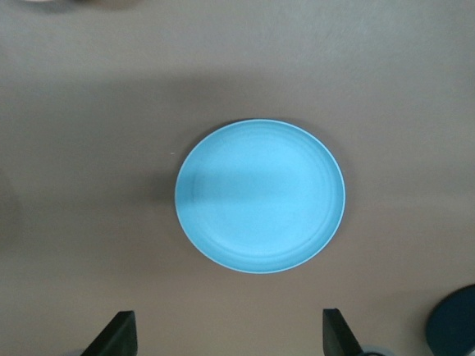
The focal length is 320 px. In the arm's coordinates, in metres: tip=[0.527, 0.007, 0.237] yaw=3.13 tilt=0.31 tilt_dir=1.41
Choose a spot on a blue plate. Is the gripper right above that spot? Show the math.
Blue plate: pixel (259, 193)
Where the gripper would land: (249, 169)
Error right in the picture ≈ 0.012 m
Error up in the picture ≈ -0.031 m
Picture right, in the arm's axes = (cos(yaw), sin(yaw)) = (cos(3.13), sin(3.13)) = (-1.000, 0.012)
Picture up, in the arm's axes = (-sin(yaw), cos(yaw)) = (-0.012, -1.000)
Move = error right * picture right + error up * picture up = 0.012 * (-1.000, 0.012) + (-0.031) * (-0.012, -1.000) = (-0.012, 0.031) m
Goal = tip + move = (0.527, 0.007) + (-0.012, 0.031) = (0.515, 0.038) m
Distance to move = sqrt((-0.012)^2 + 0.031^2) = 0.033 m
Lined up (within 0.02 m)? 0.033 >= 0.02, so no
